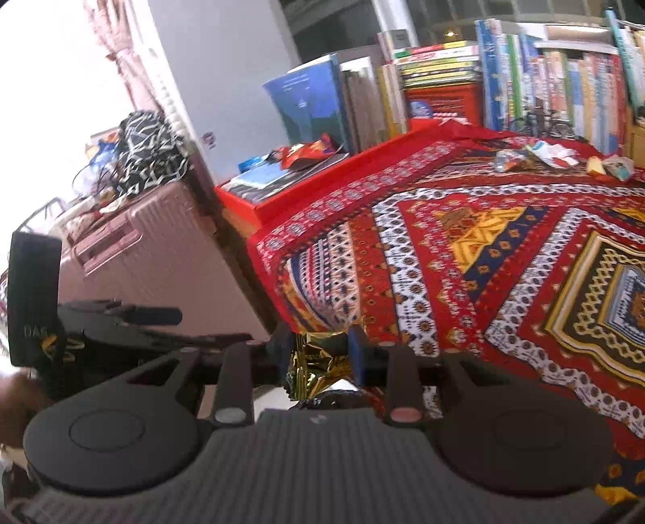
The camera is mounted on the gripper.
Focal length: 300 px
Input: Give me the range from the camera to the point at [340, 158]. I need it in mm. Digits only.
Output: 573
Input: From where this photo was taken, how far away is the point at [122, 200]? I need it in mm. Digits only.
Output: 652
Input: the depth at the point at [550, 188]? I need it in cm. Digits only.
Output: 35.6
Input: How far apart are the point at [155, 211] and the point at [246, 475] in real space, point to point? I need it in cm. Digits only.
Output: 68.5
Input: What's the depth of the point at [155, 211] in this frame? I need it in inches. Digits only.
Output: 23.8
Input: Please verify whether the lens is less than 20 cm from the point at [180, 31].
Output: No
